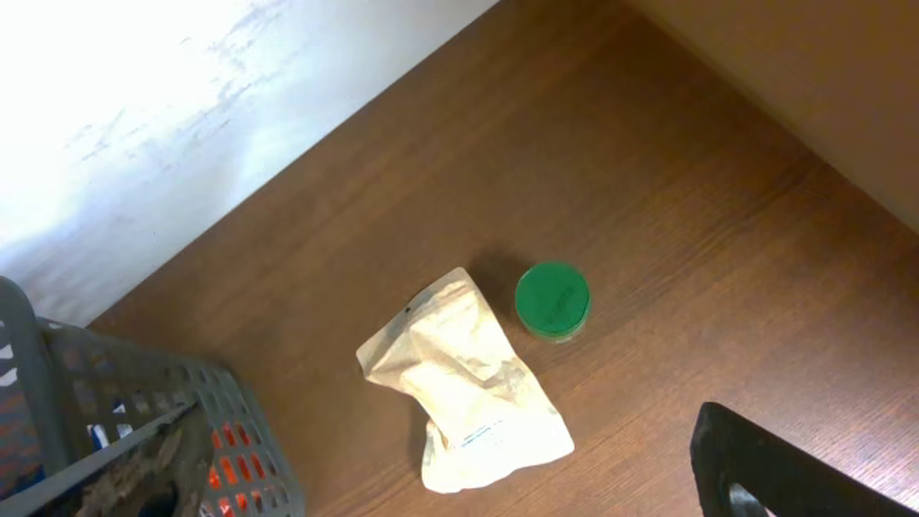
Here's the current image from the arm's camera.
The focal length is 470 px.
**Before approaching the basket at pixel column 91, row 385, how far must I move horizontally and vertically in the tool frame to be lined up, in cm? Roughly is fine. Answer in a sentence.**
To line the gripper up with the basket at pixel column 91, row 385 in its own frame, it should move 25 centimetres left and 14 centimetres down.

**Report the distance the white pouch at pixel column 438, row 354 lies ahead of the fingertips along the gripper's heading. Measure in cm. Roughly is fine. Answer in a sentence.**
The white pouch at pixel column 438, row 354 lies ahead of the gripper tips, along the gripper axis, by 32 centimetres.

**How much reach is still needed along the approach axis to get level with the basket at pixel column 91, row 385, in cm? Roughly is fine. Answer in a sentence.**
Depth-wise, along the approach, the basket at pixel column 91, row 385 lies in front of the fingers by 18 centimetres.

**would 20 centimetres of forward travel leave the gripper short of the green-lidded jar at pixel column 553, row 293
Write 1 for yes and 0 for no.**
1

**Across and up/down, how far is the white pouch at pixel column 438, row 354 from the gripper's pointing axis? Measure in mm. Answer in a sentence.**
The in-plane displacement from the gripper axis to the white pouch at pixel column 438, row 354 amounts to 19 millimetres left and 213 millimetres down.

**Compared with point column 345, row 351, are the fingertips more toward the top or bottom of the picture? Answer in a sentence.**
The fingertips are nearer the bottom of the picture than point column 345, row 351.

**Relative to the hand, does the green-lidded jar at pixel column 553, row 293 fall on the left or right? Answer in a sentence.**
Relative to the gripper, the green-lidded jar at pixel column 553, row 293 is on the right.

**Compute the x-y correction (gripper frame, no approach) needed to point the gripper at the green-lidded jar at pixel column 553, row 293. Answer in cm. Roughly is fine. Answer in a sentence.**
To line the gripper up with the green-lidded jar at pixel column 553, row 293 in its own frame, it should move 9 centimetres right and 13 centimetres down.

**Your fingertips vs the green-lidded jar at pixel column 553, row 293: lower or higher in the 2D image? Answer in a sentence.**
In the 2D image, the fingertips appear lower than the green-lidded jar at pixel column 553, row 293.

